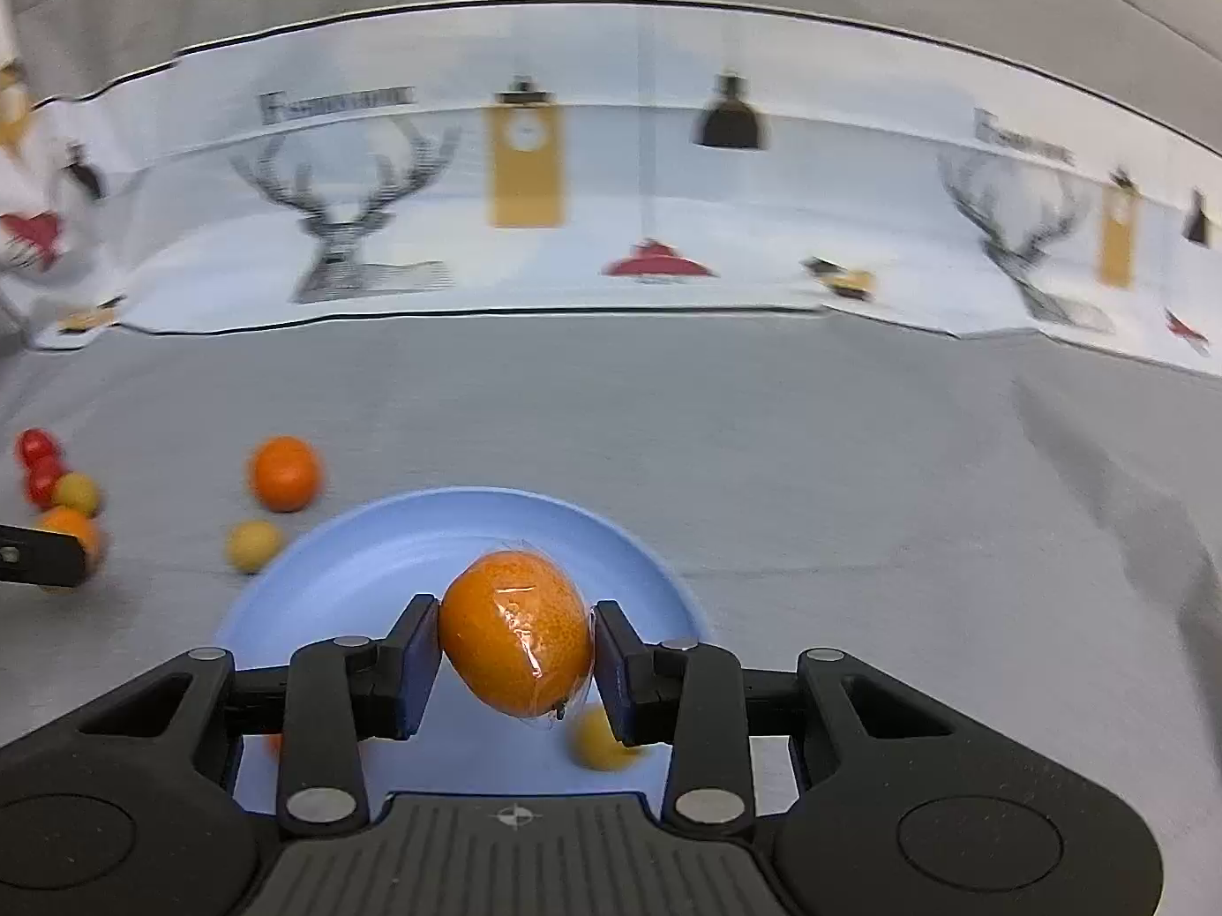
- Would the deer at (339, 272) have to shift to the right or to the left to be centred horizontally in the shot?
- Right
- Does the width of the orange fruit at (515, 634) fall short of 5 centimetres? True or false?
- True
- Measured from the camera, is the deer closer or farther than the blue plate at (348, 578)?
- Farther
- Taking the orange fruit at (515, 634) as the reference, is the blue plate at (348, 578) closer or farther from the camera's point of view?
- Farther
